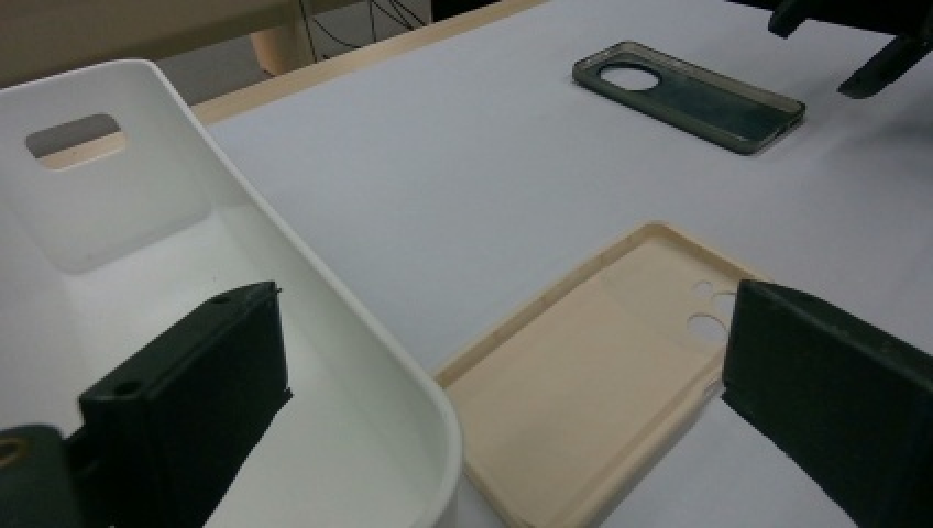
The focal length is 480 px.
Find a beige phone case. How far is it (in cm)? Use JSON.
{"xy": [595, 372], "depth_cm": 21.3}
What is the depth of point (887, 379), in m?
0.062
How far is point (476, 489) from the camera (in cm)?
18.0
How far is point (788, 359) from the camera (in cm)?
7.8
